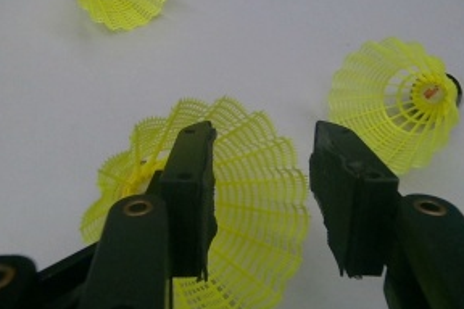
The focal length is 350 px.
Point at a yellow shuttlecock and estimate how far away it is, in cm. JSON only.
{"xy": [395, 92], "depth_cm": 20.1}
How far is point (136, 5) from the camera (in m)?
0.243
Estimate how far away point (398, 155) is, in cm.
17.8
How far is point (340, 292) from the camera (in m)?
0.143
